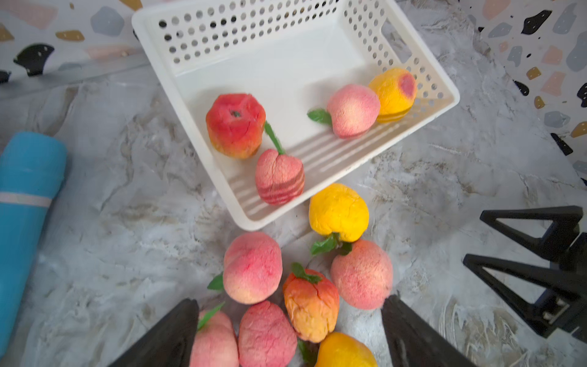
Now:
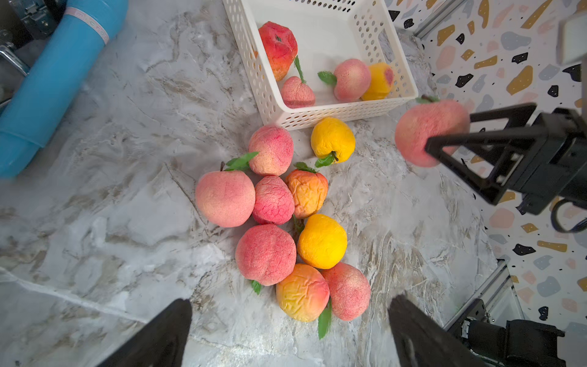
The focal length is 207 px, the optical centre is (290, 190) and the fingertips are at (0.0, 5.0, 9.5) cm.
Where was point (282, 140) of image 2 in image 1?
[255, 266]
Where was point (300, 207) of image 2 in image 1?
[305, 336]
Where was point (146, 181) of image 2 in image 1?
[118, 346]
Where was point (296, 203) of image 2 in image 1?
[297, 334]
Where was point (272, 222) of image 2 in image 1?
out of view
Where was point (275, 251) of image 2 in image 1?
out of view
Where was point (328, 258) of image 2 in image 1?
out of view
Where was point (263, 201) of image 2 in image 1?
[246, 360]
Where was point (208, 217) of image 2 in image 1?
out of view
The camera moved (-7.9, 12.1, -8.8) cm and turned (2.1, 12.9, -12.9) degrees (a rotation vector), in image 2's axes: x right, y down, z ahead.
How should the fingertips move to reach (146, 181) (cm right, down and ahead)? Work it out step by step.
Same point in image 1: (118, 346)
Lens distortion: small
With the camera's turn undone = (118, 346) rotated by (-2.1, -12.9, 12.9) degrees = (-36, 344)
Disparity in x = -36 - 146 = -182 px
Pixels from centre = -36 - 290 = -326 px
Depth = (focal length * move right - pixels from centre * move ahead) / disparity = (207 * (-7.9) - (-326) * (-8.8)) / (-182) = (-1635.3 - 2868.8) / (-182) = -4504.1 / (-182) = 24.7 cm
Right of the camera = (x - centre x) * depth / focal length = (146 - 290) * 24.7 / 207 = -17.2 cm
Down from the camera = (y - centre y) * depth / focal length = (181 - 190) * 24.7 / 207 = -1.1 cm
From the fingertips = (right, down, depth) - fingertips = (-17.2, -1.1, 24.7) - (0.0, 5.0, 9.5) = (-17.2, -6.1, 15.2) cm
Between the fingers? no
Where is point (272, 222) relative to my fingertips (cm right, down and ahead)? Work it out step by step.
Same point in image 1: out of view, so can't triangulate
Depth ~ 26.9 cm
Right of the camera ~ -2.3 cm
Down from the camera ~ 3.9 cm
From the fingertips = (right, down, depth) - fingertips = (-2.3, 3.9, 26.9) - (0.0, 5.0, 9.5) = (-2.3, -1.1, 17.4) cm
Between the fingers? no
